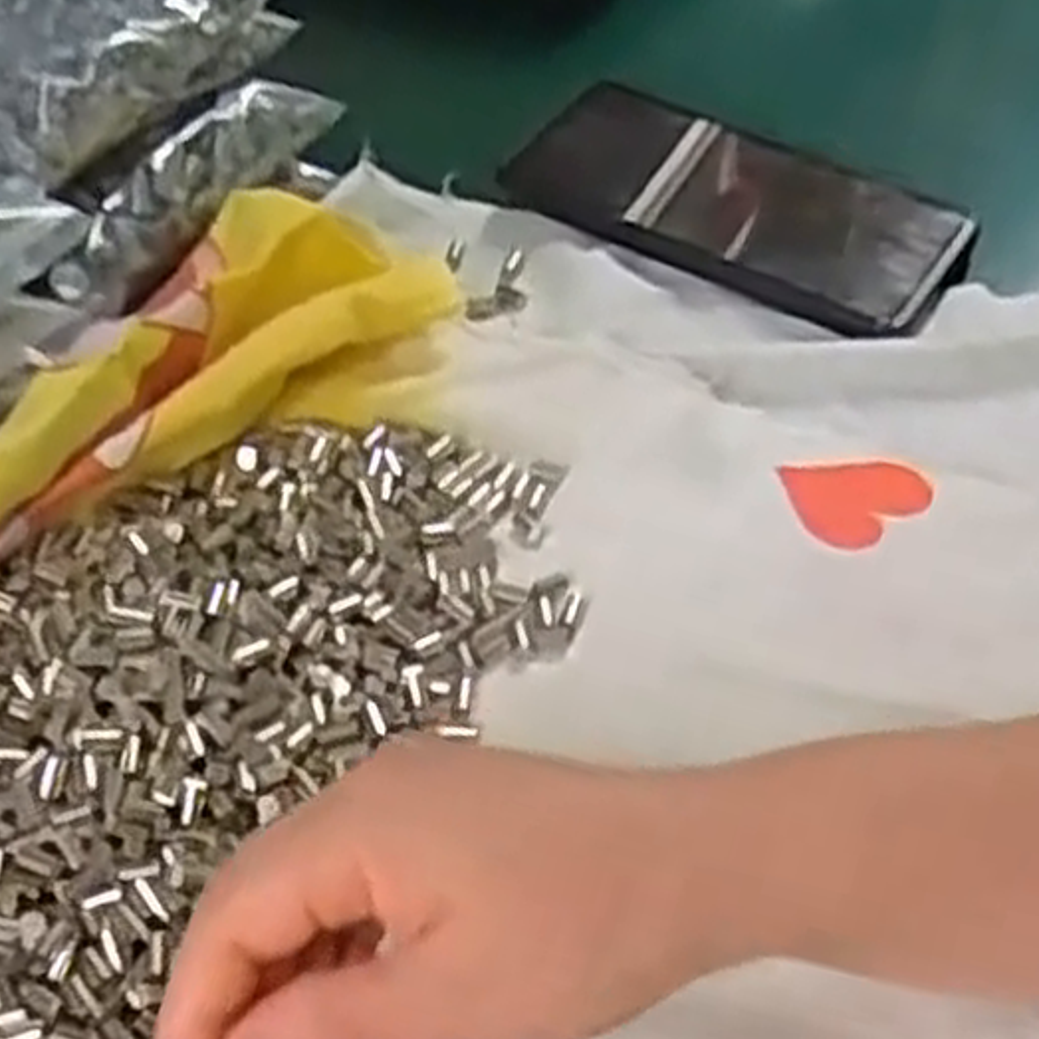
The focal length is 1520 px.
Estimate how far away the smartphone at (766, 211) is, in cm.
55.3
